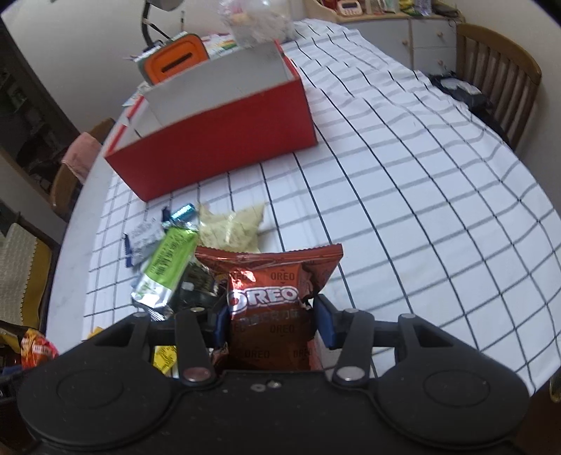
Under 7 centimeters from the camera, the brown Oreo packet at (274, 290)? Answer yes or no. no
